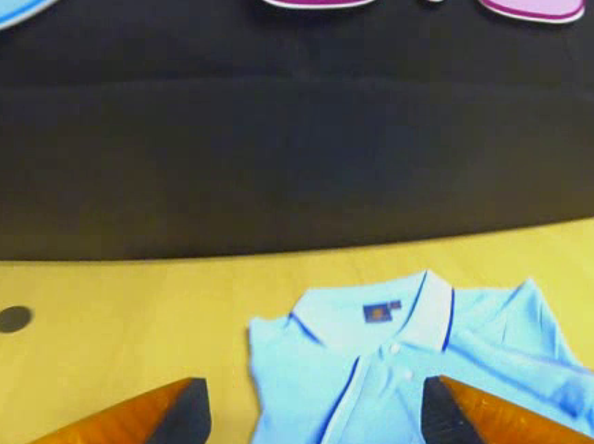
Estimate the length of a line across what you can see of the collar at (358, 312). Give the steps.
Real size: about 15.6 cm
Edge pixels: (292, 313), (452, 311)
Apparent size = sqrt((452 - 292)^2 + (313 - 311)^2) = 160 px
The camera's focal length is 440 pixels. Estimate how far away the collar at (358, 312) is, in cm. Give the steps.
Depth = focal length * real size / apparent size = 440 * 15.6 / 160 = 42.9 cm
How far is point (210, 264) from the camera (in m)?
0.50
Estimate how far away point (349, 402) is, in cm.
30.0
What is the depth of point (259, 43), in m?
0.35
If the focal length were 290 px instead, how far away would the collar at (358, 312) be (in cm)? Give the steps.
Depth = focal length * real size / apparent size = 290 * 15.6 / 160 = 28.3 cm
